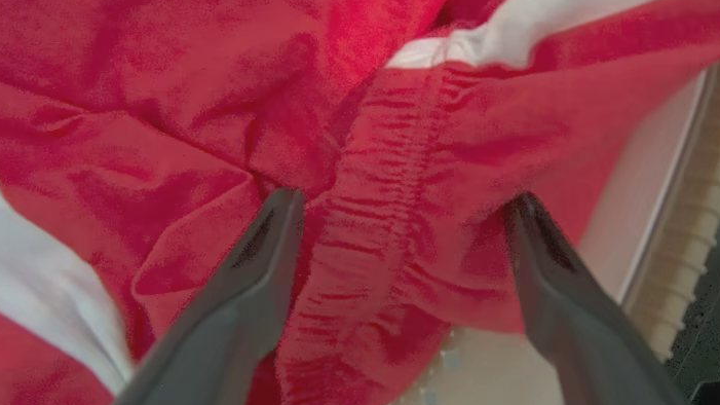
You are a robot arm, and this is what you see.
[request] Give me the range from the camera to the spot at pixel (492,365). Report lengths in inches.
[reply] Its depth is about 5.4 inches.
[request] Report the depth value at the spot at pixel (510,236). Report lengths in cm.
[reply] 9.9 centimetres from the camera.
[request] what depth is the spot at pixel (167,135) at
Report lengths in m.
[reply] The spot at pixel (167,135) sits about 0.149 metres away.
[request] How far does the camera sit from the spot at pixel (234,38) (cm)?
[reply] Its depth is about 14.8 centimetres.
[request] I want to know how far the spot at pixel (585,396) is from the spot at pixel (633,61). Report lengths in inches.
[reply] ~2.7 inches
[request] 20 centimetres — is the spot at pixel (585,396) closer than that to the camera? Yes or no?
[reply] Yes.
